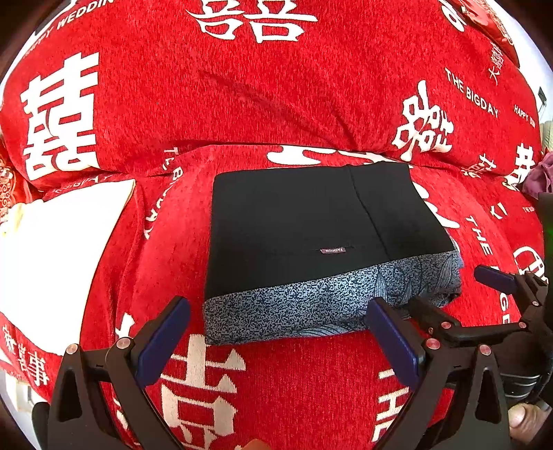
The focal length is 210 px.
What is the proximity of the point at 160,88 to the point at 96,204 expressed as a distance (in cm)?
24.4

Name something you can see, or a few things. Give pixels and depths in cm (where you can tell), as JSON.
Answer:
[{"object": "sofa seat", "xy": [276, 380], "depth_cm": 16.1}, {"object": "backrest", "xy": [241, 86], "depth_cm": 28.5}, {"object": "pants", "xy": [304, 228], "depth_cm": 19.2}, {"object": "white cloth", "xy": [52, 262]}]

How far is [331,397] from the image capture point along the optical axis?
0.150 m

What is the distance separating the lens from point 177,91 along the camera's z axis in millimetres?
284

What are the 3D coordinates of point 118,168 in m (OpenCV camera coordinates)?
(-0.347, -0.144, 0.347)

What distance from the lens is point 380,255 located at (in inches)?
6.73

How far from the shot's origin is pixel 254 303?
0.496 ft

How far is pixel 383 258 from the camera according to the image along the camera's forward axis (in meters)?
0.169

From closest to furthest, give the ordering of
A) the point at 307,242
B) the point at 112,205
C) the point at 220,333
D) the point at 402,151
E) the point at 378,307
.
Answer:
the point at 378,307, the point at 220,333, the point at 307,242, the point at 112,205, the point at 402,151

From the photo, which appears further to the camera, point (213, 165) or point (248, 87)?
point (213, 165)

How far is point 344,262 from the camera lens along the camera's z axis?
0.166 metres

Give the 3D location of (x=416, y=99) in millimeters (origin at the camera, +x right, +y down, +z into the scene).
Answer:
(283, -277, 304)

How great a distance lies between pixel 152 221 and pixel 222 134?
196mm

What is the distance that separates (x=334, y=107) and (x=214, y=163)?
23.6 cm

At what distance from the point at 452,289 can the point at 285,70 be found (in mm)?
386

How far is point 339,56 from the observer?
26.7 centimetres

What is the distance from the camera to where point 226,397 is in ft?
0.494

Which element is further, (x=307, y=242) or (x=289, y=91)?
(x=289, y=91)
